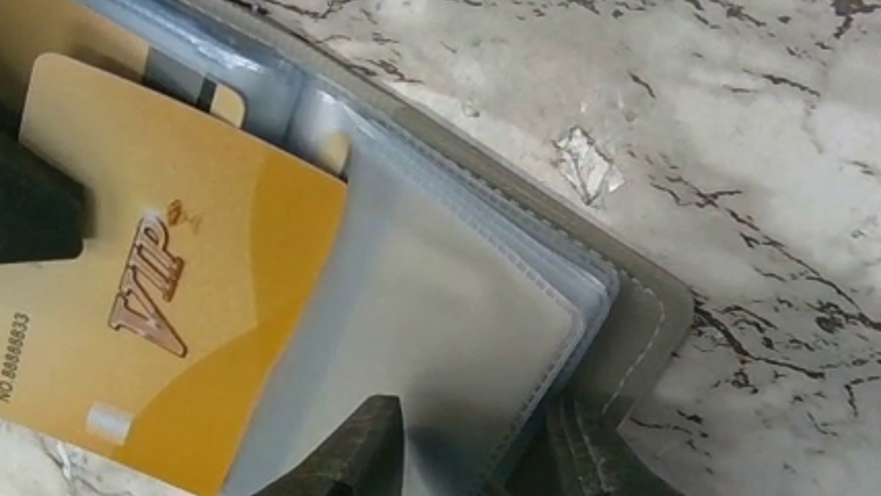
claw tip to the gold VIP card seen at column 132, row 334 distance - 70 millimeters
